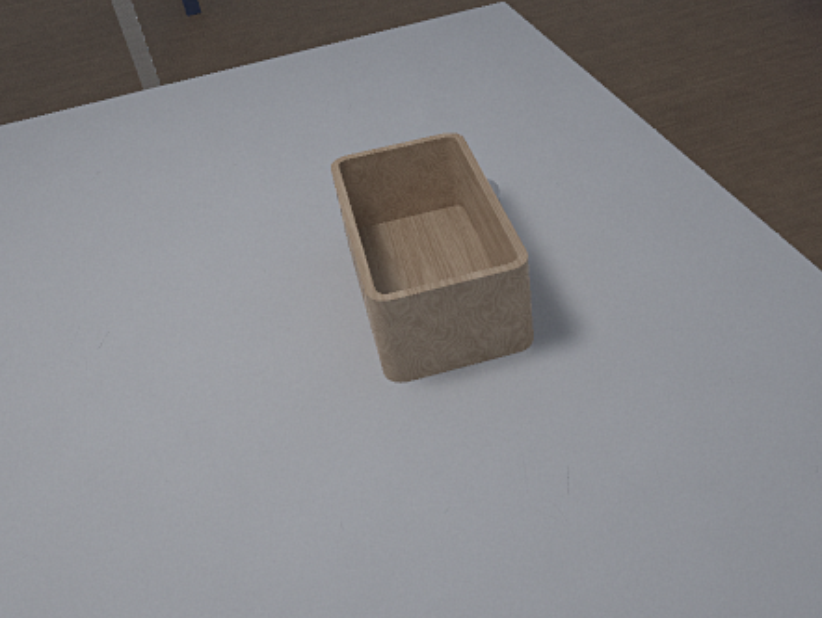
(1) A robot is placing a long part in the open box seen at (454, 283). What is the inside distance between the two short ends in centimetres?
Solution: 18
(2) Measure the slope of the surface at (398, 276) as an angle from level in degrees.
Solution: 0
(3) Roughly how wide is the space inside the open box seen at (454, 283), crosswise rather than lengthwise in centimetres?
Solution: 10
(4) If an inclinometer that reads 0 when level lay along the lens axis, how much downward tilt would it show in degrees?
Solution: 41
